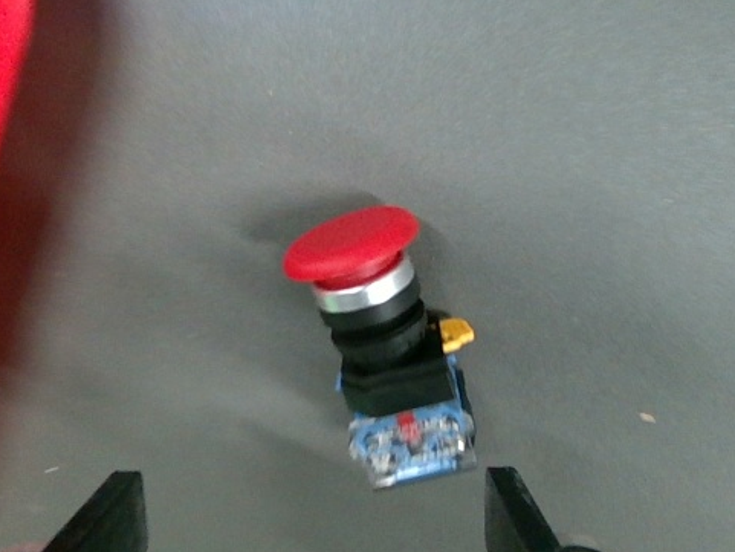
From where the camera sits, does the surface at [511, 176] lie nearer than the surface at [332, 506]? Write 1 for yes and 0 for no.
1

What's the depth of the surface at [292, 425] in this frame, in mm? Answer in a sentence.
The camera sees the surface at [292, 425] at a depth of 208 mm.

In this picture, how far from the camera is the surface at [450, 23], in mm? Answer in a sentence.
The camera is separated from the surface at [450, 23] by 164 mm.

